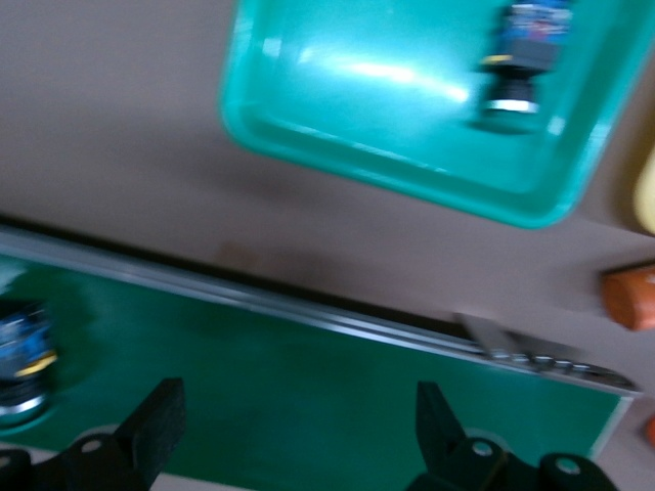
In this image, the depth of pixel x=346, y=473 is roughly 11.4 in.
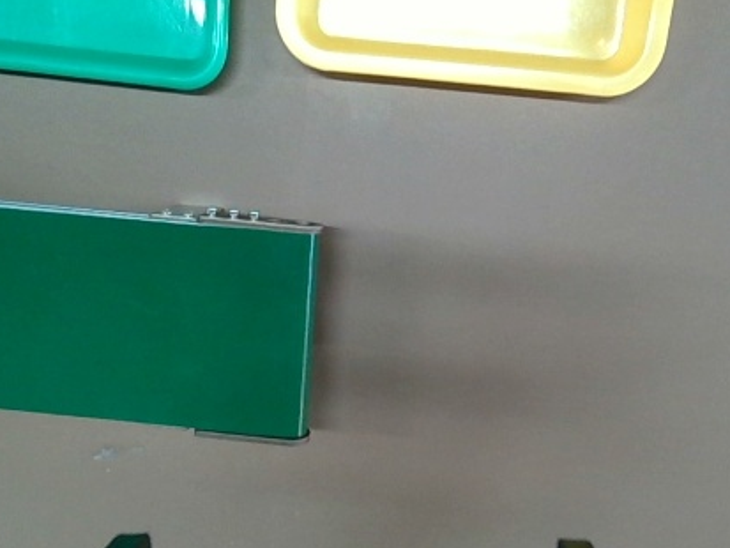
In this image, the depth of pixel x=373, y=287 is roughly 21.1 in.
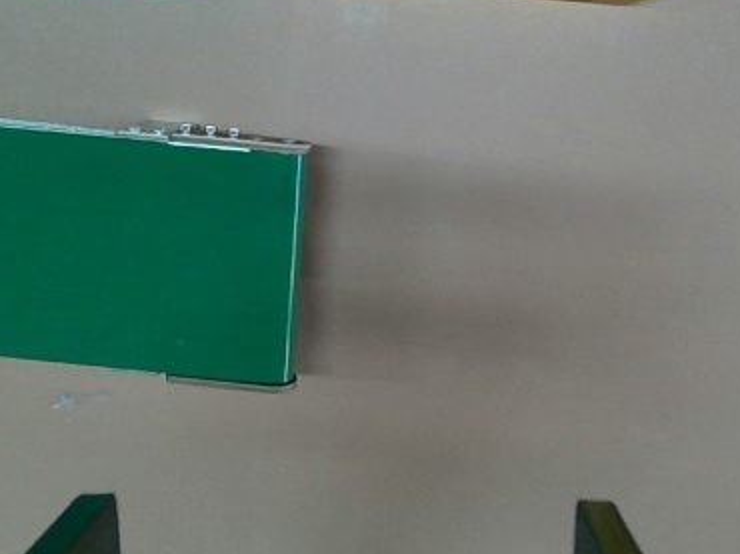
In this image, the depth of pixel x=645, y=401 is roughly 22.0 in.
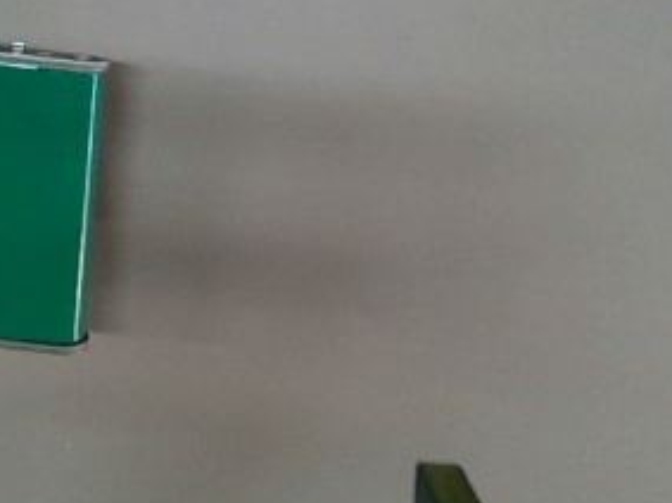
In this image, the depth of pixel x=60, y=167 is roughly 18.1 in.
